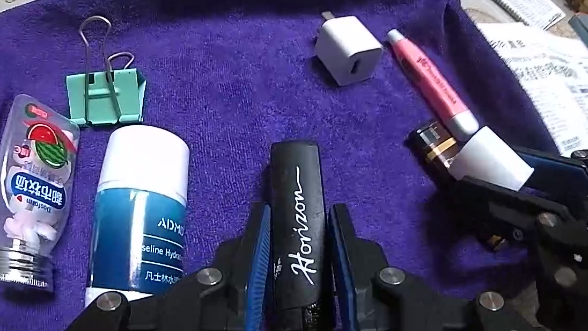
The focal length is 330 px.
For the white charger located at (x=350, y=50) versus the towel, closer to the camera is the white charger.
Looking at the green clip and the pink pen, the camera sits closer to the green clip.
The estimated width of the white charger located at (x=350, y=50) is 1.6in.
